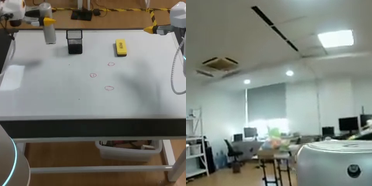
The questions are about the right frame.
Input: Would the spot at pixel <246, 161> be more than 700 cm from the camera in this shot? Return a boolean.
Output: false
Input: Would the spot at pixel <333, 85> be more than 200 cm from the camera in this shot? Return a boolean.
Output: true
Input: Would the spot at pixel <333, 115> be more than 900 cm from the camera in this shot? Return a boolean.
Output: false
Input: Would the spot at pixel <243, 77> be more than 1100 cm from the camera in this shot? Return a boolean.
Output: false
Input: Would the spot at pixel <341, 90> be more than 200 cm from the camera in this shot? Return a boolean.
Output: true
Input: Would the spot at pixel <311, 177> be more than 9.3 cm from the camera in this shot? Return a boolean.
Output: false
